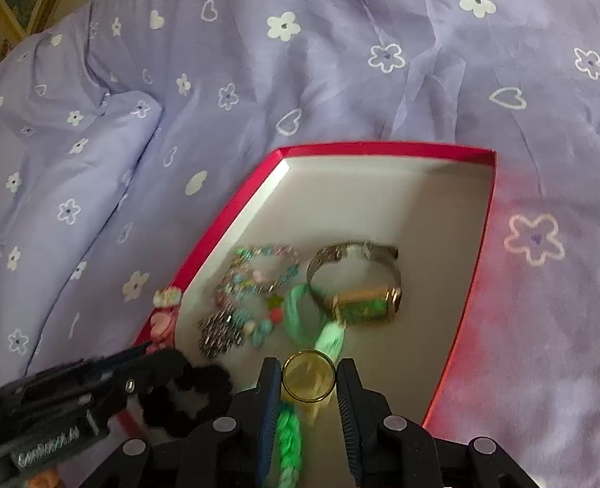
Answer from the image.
<question>What's nearer the camera in this picture, the purple bedsheet near 397,50 or the surface at 385,392?</question>
<answer>The surface at 385,392.</answer>
<question>Can you tell how far the surface at 47,329 is from the camera?</question>
<answer>360 mm.</answer>
<question>Checking: how far is the surface at 230,395 from my camera right now?</question>
<answer>161 mm.</answer>
<question>Measure the straight-line distance from the purple bedsheet near 397,50 to the surface at 476,274.</question>
<answer>288 mm.</answer>
<question>Is the surface at 539,340 located more distant from the camera compared to the surface at 146,395?</question>
<answer>No.</answer>
<question>If you measured straight from the surface at 230,395 to the surface at 539,340 with a ruler, what would you get?</question>
<answer>178 mm.</answer>
<question>Where along the depth axis is the surface at 476,274, counting from the camera?</question>
<answer>128 mm.</answer>
